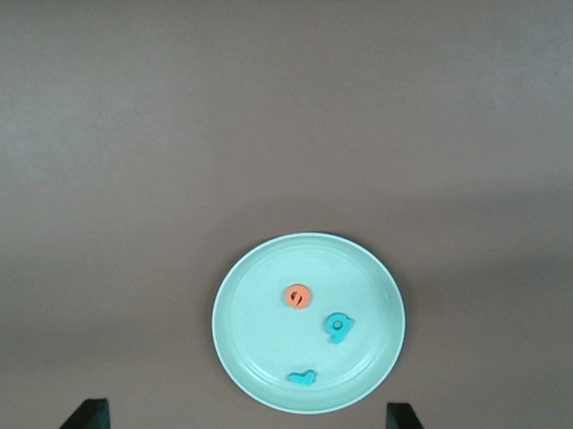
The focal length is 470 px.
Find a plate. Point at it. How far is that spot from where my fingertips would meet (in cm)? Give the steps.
Where the fingertips would meet: pixel (252, 412), depth ≈ 16.4 cm
Plate: pixel (289, 354), depth ≈ 51.2 cm
Forward = object depth - fingertip depth = 51.2 - 16.4 = 34.8 cm
Right of the fingertips ≈ 1.7 cm
Down from the fingertips ≈ 6.3 cm
Distance = √(forward² + right² + down²) = √(34.8² + 1.7² + 6.3²) = 35.4 cm
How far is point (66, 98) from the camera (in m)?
0.47
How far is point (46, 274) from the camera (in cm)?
50.2
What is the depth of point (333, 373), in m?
0.51
